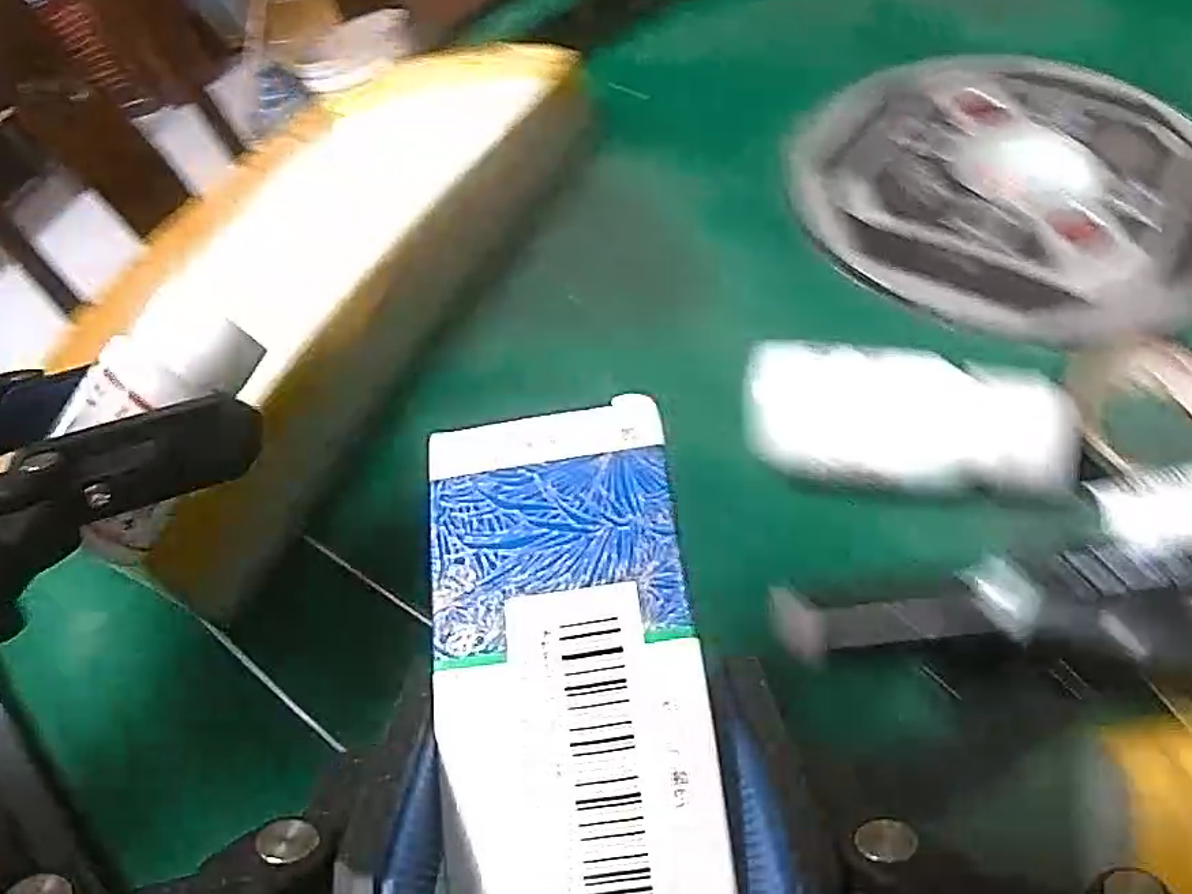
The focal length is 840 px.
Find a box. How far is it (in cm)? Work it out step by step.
Position in the image: (578, 676)
Edges: (432, 703), (705, 670)
Size in the image = √((705 - 432)² + (703 - 670)²) = 275 px
Actual size ≈ 3.5 cm
Distance = focal length × actual size / size in the image = 840 × 3.5 / 275 = 10.7 cm
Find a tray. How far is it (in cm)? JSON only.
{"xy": [401, 254], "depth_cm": 28.7}
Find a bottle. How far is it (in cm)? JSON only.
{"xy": [169, 376], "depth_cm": 16.2}
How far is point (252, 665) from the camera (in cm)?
24.5
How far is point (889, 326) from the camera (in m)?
0.257
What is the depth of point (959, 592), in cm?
16.5
